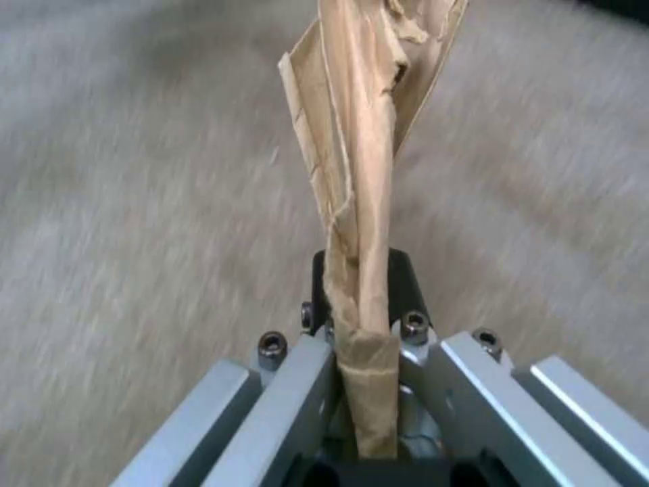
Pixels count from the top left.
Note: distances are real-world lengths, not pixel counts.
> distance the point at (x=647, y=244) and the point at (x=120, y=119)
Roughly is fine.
448 millimetres
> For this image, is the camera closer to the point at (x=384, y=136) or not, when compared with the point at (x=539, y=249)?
Yes
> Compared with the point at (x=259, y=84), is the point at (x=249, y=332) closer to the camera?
Yes
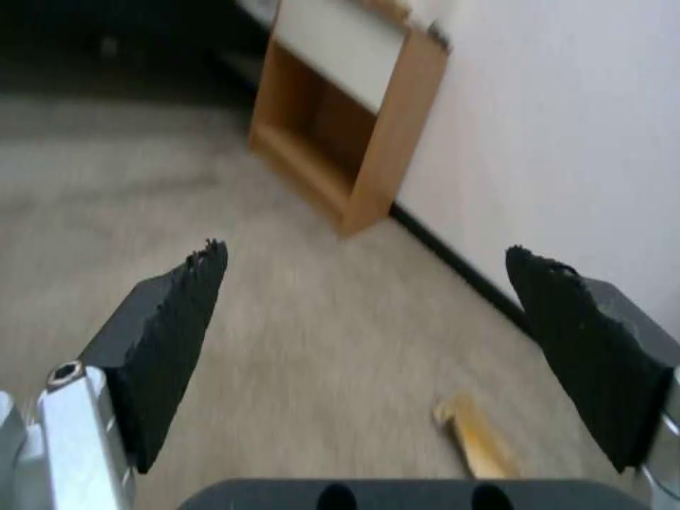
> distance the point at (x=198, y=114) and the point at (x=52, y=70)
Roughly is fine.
374 millimetres
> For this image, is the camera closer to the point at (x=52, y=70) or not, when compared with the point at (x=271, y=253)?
No
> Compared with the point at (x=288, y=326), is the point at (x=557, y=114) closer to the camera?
No
